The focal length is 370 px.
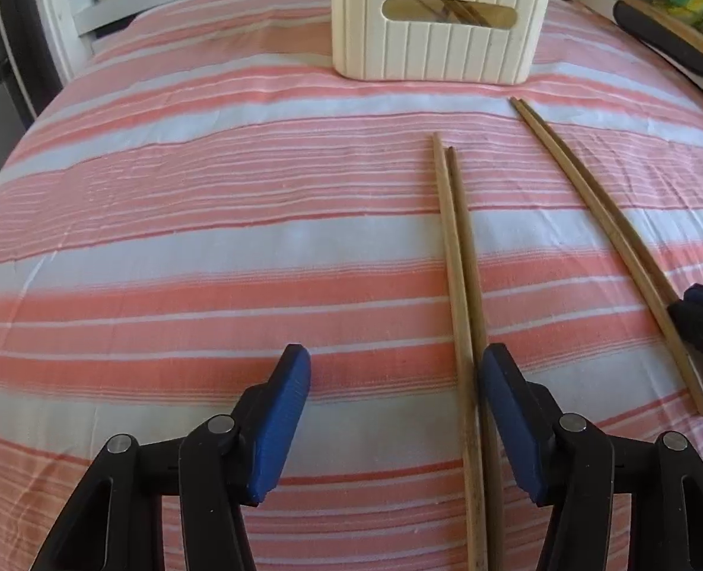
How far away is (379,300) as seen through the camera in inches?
5.59

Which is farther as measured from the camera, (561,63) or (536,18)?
(561,63)

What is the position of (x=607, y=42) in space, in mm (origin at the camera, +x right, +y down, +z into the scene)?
(353, -343, 336)

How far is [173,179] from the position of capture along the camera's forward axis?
0.604 ft

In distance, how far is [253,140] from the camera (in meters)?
0.199

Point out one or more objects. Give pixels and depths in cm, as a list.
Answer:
- cream utensil box [438, 21]: 19.7 cm

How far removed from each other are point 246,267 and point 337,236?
0.042 metres

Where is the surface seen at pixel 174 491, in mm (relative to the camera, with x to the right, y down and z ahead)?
(-43, 49, 69)

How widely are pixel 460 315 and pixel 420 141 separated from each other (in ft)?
0.358

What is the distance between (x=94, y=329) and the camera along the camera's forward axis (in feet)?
0.447

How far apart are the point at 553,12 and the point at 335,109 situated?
49.1 centimetres

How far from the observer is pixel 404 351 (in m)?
0.131

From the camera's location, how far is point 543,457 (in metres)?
0.065

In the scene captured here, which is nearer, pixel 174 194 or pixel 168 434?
pixel 168 434

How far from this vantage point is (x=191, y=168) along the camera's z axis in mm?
189

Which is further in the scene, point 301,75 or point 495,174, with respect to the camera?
point 301,75

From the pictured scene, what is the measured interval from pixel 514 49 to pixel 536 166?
111mm

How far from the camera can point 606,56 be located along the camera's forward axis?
0.297m
